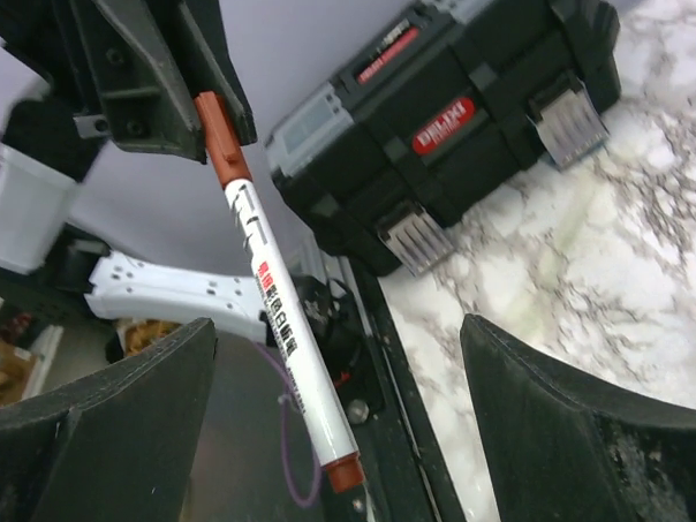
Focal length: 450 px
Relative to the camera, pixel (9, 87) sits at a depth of 60.9 cm.
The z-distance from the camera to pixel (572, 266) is 46.7 cm.
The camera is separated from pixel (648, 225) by 43.9 cm.
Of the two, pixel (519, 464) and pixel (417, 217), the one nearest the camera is pixel (519, 464).
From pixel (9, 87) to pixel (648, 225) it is 79.3 cm.
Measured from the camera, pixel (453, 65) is 47.6 cm away.
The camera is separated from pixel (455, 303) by 54.0 cm.
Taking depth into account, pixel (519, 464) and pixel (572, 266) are 43.2 cm apart.
